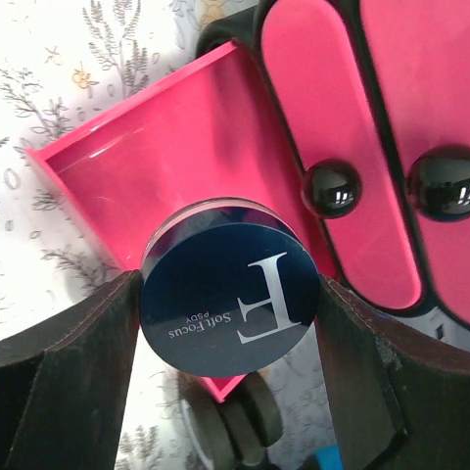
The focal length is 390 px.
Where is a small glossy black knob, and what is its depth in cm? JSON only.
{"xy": [449, 181], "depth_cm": 14.3}
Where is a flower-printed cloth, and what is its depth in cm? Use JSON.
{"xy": [17, 75], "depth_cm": 19.2}
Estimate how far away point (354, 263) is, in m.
0.234
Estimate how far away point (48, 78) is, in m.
0.200
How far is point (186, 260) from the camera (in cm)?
12.4
